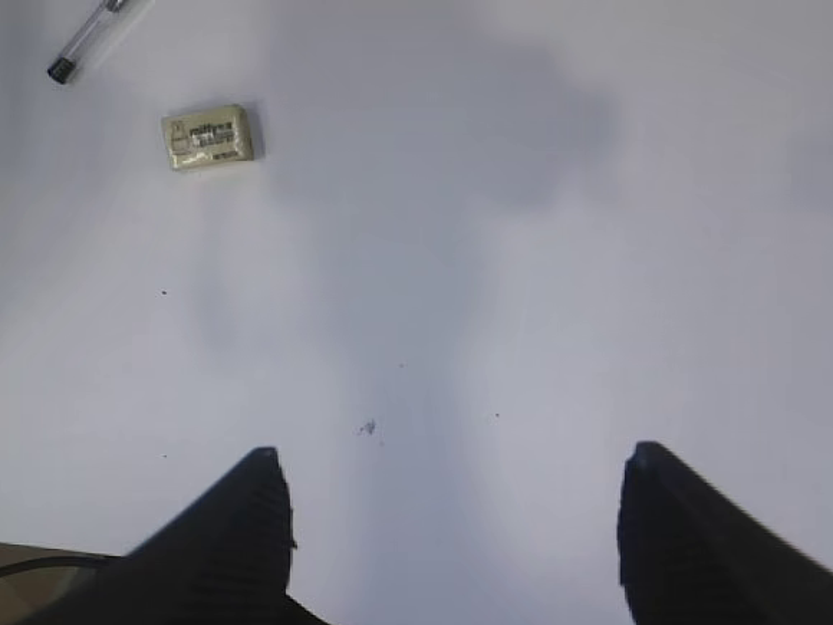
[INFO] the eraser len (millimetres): 35
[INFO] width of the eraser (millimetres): 22
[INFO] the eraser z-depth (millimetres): 287
